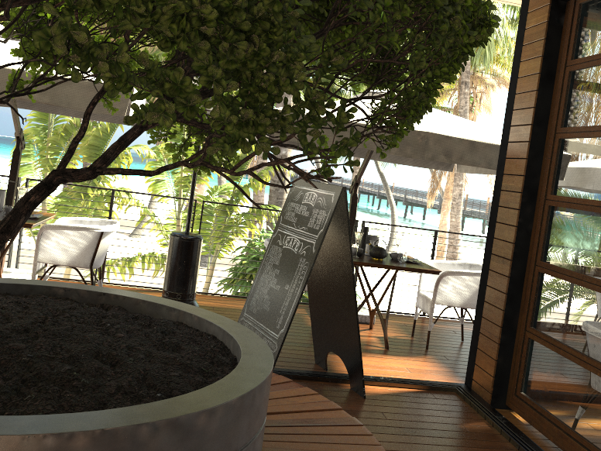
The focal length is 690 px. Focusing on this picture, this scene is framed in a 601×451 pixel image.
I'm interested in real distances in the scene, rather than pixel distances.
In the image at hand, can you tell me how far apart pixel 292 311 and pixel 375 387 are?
1006mm

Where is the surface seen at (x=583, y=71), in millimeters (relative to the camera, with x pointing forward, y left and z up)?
(4317, -1814, 985)

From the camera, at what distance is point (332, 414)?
2.75 meters

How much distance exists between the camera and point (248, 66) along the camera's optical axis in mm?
1132

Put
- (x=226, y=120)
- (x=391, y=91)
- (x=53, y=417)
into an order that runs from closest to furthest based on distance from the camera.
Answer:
(x=226, y=120) < (x=53, y=417) < (x=391, y=91)

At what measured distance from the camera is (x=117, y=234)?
1065 inches

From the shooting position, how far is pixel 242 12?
1052 millimetres

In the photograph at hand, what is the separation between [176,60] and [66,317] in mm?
1014

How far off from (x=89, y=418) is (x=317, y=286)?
3.51 meters

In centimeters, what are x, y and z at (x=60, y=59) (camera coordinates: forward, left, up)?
(301, 105, 73)

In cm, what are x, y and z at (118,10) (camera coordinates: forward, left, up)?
(100, 27, 31)

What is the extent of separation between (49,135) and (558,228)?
943 cm

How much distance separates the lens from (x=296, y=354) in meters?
5.50

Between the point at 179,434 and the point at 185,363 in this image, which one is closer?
the point at 179,434

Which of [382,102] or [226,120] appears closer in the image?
[226,120]

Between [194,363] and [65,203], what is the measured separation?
35.1 ft

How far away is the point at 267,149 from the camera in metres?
1.33

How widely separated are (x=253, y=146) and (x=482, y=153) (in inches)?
273

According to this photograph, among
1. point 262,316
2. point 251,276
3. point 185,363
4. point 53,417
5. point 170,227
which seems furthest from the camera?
point 170,227

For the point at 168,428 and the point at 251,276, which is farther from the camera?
the point at 251,276

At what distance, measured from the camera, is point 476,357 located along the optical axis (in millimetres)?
5059

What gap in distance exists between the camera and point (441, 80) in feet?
5.82

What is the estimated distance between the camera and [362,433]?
2586 millimetres
